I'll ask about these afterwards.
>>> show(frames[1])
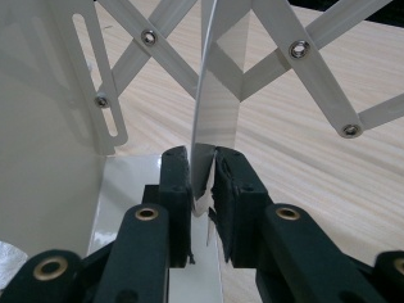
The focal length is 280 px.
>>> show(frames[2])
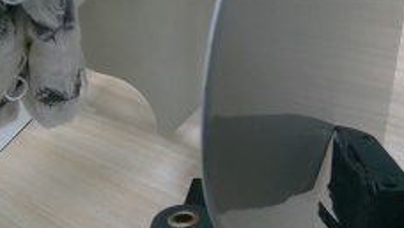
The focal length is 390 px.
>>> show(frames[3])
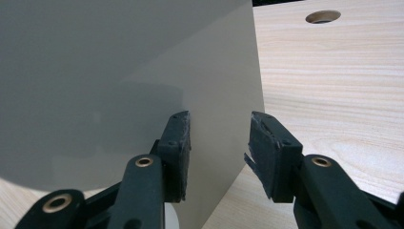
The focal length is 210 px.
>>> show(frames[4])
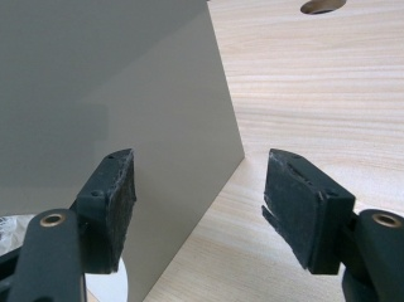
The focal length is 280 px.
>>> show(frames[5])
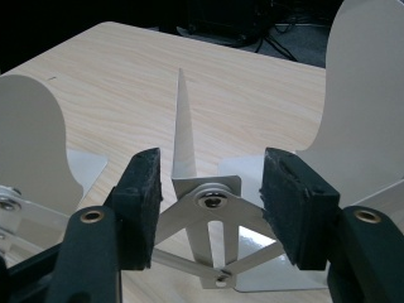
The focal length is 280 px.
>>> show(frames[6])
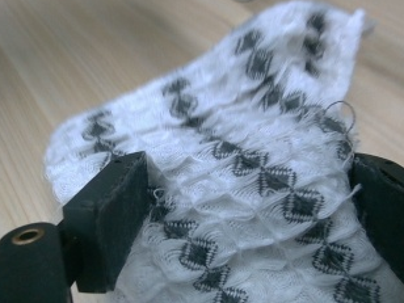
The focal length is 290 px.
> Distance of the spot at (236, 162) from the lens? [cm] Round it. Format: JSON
{"result_cm": 9}
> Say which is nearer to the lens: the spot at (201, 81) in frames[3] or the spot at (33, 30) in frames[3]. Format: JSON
{"result": "spot at (33, 30) in frames[3]"}
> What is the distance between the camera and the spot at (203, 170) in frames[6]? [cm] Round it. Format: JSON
{"result_cm": 9}
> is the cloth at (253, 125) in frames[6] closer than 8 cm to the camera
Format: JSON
{"result": false}
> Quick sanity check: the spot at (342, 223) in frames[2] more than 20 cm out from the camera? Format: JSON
{"result": false}
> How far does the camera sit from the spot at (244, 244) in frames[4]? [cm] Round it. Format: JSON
{"result_cm": 16}
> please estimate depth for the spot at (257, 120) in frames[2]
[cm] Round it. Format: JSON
{"result_cm": 7}
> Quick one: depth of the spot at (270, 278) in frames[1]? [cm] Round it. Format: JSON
{"result_cm": 7}
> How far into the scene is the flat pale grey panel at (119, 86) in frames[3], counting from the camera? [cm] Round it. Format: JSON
{"result_cm": 9}
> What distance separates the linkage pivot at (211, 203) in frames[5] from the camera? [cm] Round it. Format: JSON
{"result_cm": 9}
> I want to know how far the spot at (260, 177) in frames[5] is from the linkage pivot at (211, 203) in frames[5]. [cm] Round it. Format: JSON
{"result_cm": 20}
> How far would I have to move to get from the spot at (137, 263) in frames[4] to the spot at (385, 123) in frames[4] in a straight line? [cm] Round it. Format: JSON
{"result_cm": 19}
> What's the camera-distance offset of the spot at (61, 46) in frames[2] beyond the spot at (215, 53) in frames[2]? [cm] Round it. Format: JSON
{"result_cm": 9}
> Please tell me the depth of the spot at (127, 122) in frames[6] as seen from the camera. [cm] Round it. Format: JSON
{"result_cm": 12}
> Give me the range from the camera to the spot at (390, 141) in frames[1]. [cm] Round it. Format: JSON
{"result_cm": 24}
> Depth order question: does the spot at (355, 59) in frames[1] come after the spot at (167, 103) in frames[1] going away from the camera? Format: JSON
{"result": true}
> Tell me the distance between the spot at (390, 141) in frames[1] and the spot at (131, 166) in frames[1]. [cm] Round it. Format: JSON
{"result_cm": 21}
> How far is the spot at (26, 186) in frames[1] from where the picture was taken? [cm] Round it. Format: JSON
{"result_cm": 15}
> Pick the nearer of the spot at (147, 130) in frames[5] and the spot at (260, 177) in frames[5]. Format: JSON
{"result": "spot at (260, 177) in frames[5]"}
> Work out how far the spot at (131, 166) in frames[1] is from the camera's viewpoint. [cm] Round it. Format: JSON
{"result_cm": 22}
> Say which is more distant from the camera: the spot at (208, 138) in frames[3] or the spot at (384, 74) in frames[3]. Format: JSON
{"result": "spot at (384, 74) in frames[3]"}
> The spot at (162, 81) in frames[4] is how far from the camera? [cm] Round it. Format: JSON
{"result_cm": 12}
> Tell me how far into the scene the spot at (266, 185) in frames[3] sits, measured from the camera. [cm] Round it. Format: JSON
{"result_cm": 8}
